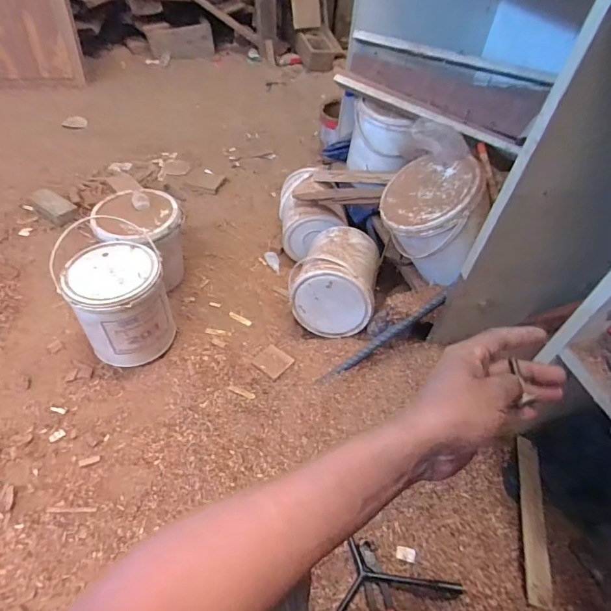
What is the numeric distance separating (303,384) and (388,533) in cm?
31.2

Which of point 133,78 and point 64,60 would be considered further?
point 133,78

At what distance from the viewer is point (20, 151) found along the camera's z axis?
157.9 cm

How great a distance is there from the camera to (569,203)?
0.750 meters

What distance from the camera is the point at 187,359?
918mm

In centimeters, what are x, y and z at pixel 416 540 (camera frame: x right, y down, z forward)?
(18.4, 38.9, 69.1)

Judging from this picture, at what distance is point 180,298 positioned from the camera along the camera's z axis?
1058 mm

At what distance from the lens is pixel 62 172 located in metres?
1.520

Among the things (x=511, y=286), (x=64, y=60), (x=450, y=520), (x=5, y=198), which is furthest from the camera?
(x=64, y=60)

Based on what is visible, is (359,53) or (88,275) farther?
(359,53)

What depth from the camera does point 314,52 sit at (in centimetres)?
234.6

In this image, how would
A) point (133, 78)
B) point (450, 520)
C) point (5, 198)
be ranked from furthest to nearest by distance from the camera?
point (133, 78), point (5, 198), point (450, 520)

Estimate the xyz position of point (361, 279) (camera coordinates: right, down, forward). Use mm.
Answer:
(116, -53, 863)

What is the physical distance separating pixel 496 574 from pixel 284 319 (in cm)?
64.1

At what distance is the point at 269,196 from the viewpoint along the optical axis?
1.436m

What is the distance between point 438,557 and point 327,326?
47.3 cm

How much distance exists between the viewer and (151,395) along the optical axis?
0.855 meters

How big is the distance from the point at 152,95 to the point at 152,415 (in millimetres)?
1870

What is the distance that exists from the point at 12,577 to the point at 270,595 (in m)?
0.609

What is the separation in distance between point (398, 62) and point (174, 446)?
968 mm

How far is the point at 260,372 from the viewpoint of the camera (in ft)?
2.974

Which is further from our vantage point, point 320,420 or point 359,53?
point 359,53

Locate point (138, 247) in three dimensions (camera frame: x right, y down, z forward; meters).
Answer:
(-0.340, -0.117, 0.848)
